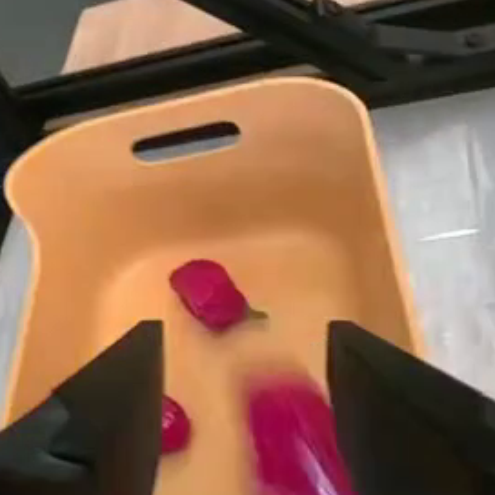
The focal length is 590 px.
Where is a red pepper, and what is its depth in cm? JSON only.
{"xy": [213, 299], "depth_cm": 24.7}
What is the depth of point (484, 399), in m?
0.074
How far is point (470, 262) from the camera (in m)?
0.240
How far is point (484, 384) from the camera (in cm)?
21.0
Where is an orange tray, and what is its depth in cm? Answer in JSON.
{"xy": [266, 206], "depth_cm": 26.0}
